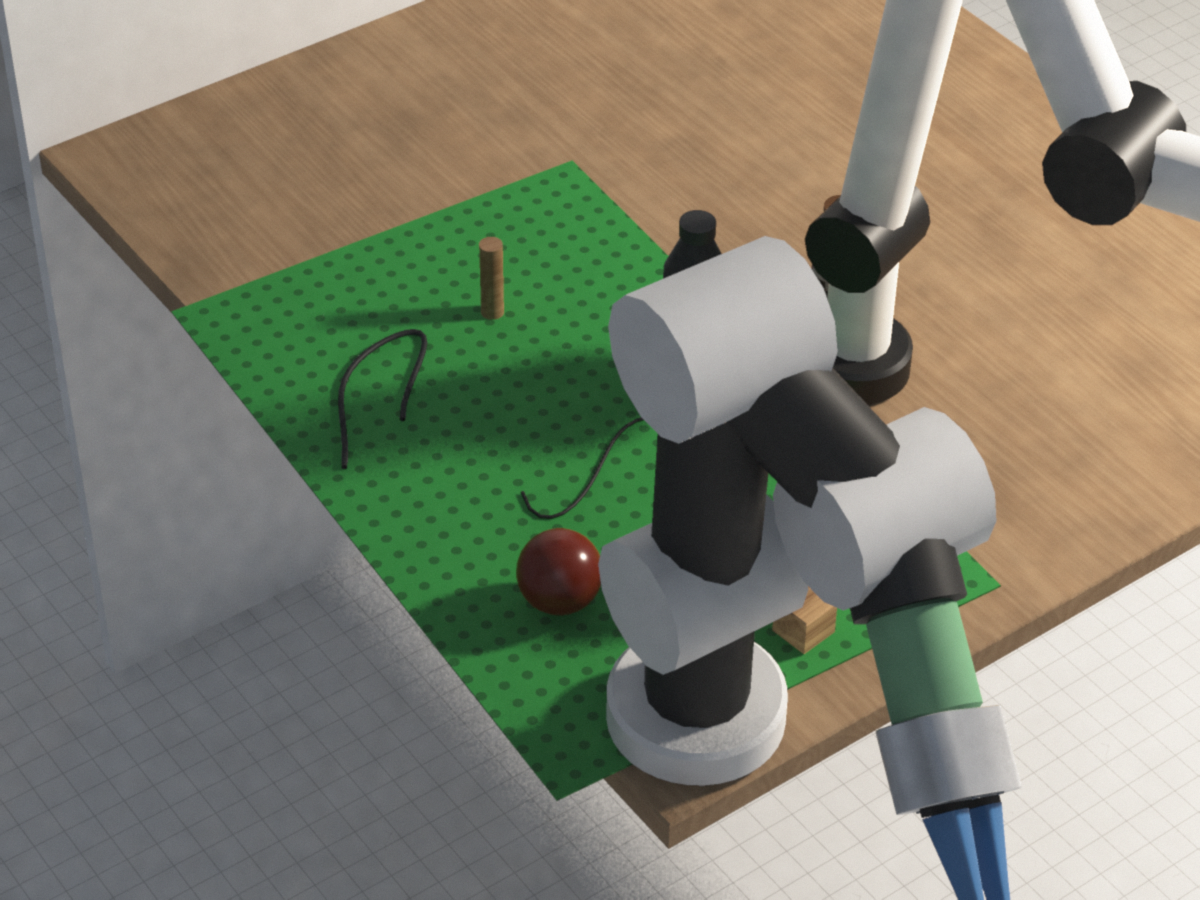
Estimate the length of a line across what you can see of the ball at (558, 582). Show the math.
Physical size ≈ 6.5 cm
Edge pixels: (558, 528), (558, 614)
Size in the image = 614 − 528 = 86 px
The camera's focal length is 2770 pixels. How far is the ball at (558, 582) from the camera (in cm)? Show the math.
Depth = focal length × physical size / size in the image = 2770 × 6.5 / 86 = 209.4 cm
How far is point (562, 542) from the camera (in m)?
2.10
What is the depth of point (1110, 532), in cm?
220.5
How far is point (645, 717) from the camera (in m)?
2.01
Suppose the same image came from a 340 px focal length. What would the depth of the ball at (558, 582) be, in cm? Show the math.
Depth = focal length × physical size / size in the image = 340 × 6.5 / 86 = 25.7 cm
